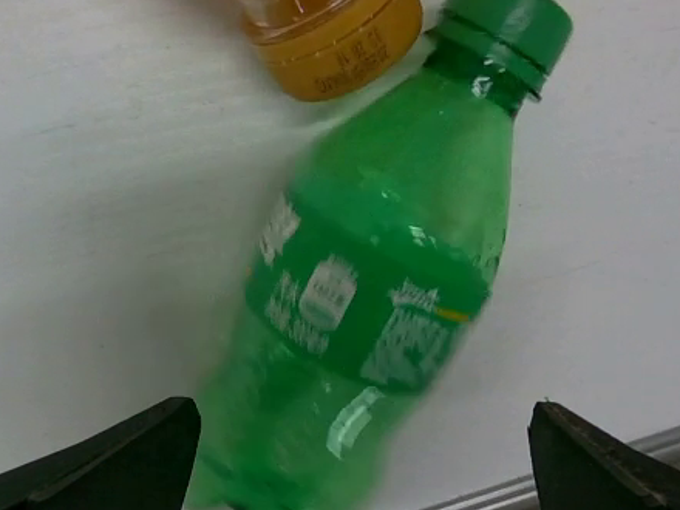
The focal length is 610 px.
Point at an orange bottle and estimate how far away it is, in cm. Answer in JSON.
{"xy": [326, 30], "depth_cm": 12.7}
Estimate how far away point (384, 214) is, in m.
0.13
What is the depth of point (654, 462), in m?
0.10
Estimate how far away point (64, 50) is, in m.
0.15
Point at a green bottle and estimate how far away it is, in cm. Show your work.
Pixel: (374, 266)
Endpoints: (280, 202), (475, 319)
Size in the image = √((475 - 280)² + (319 - 202)²) = 227 px
True size ≈ 5.4 cm
Depth = focal length · true size / size in the image = 610 · 5.4 / 227 = 14.5 cm
